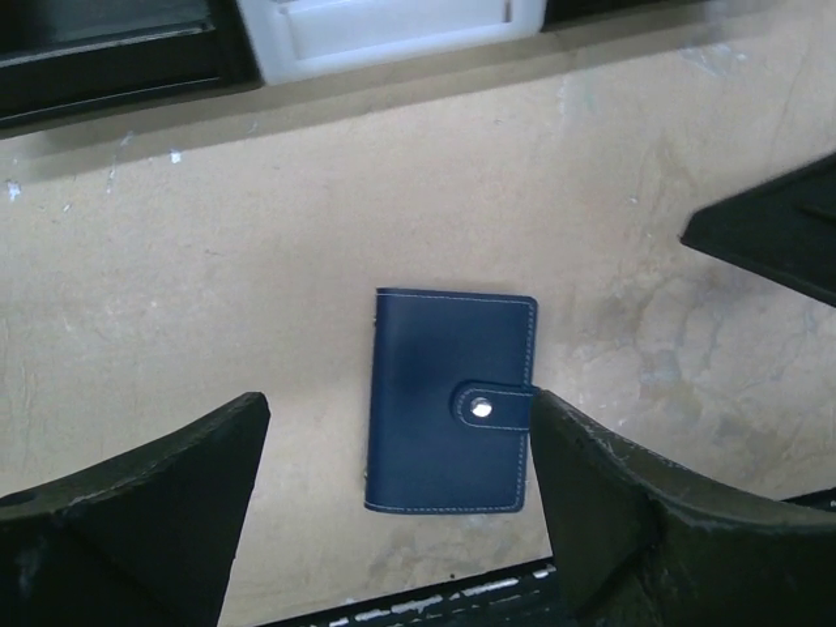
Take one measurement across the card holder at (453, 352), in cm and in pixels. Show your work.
Actual size: about 10.3 cm
Opposite edges: (445, 513), (458, 293)
Size in pixels = sqrt((458 - 445)^2 + (513 - 293)^2) = 220 px
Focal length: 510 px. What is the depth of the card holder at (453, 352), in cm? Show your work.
Distance from the camera = focal length * actual size / size in pixels = 510 * 10.3 / 220 = 23.9 cm
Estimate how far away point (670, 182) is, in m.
0.26
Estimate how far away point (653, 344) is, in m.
0.27
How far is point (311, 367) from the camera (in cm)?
24.5
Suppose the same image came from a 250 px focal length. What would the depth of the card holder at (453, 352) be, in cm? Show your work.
Distance from the camera = focal length * actual size / size in pixels = 250 * 10.3 / 220 = 11.7 cm
